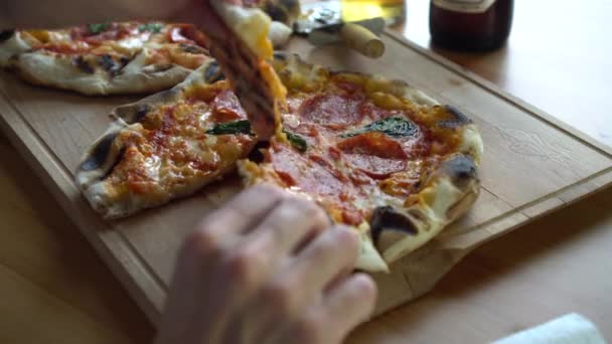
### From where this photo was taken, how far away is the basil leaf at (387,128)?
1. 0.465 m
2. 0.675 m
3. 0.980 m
3

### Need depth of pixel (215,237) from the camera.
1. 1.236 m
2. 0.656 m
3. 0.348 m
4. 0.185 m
2

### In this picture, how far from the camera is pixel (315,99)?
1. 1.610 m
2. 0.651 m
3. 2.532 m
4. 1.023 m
4

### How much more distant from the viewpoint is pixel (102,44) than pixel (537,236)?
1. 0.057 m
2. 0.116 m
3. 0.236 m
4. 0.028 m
3

